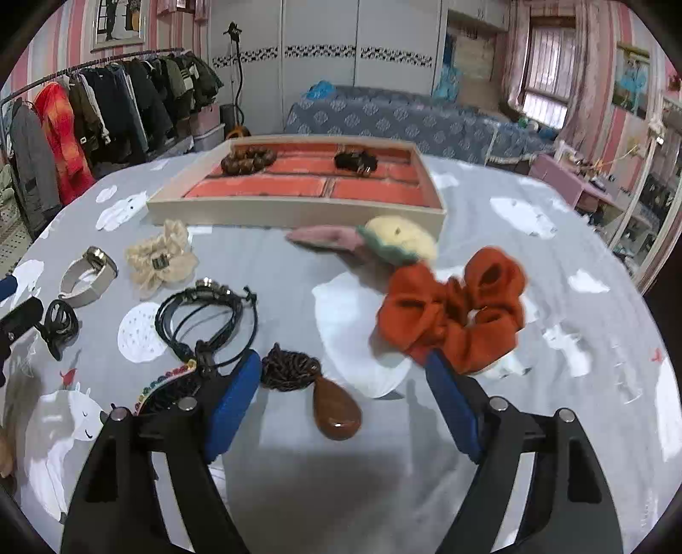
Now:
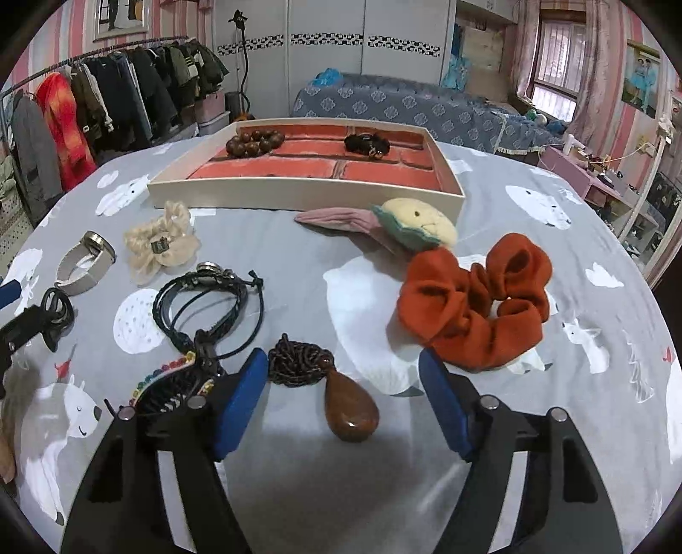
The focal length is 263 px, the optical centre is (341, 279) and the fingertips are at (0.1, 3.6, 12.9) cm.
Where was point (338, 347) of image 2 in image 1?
[325, 357]
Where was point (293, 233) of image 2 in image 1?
[285, 250]
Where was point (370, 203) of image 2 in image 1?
[355, 221]
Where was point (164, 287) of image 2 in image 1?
[165, 301]
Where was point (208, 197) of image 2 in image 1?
[205, 215]
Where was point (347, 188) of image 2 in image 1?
[334, 207]
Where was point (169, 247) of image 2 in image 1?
[169, 264]
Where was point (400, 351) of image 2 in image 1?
[382, 358]
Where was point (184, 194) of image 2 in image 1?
[181, 212]
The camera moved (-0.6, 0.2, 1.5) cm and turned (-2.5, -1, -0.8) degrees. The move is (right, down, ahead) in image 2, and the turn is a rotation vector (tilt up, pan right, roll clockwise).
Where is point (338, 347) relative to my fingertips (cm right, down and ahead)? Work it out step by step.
Same point in image 1: (325, 357)
Lens distortion: small
Corrected for the turn = (325, 357) rotated by (2.5, 1, 0.8) degrees = (329, 344)
Parallax in x = 329 − 338 = -9 px, too small to triangulate
Estimated depth ≈ 14.5 cm
Right of the camera = (x − centre x) × depth / focal length = (338 − 341) × 14.5 / 263 = -0.2 cm
Down from the camera = (y − centre y) × depth / focal length = (347 − 279) × 14.5 / 263 = 3.7 cm
From the fingertips = (right, down, depth) − fingertips = (-0.2, 3.7, 14.5) − (0.1, 3.6, 12.9) = (-0.3, 0.1, 1.6) cm
If I closed now, would that point be between the fingertips? maybe
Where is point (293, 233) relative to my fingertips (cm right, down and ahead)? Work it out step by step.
Same point in image 1: (285, 250)
Lens distortion: small
Corrected for the turn = (285, 250) rotated by (2.5, 1, 0.8) degrees = (290, 238)
Parallax in y = 238 − 233 = 5 px, too small to triangulate
Estimated depth ≈ 21.3 cm
Right of the camera = (x − centre x) × depth / focal length = (293 − 341) × 21.3 / 263 = -3.9 cm
Down from the camera = (y − centre y) × depth / focal length = (233 − 279) × 21.3 / 263 = -3.7 cm
From the fingertips = (right, down, depth) − fingertips = (-3.9, -3.7, 21.3) − (0.1, 3.6, 12.9) = (-4.0, -7.3, 8.4) cm
If I closed now, would that point be between the fingertips? no
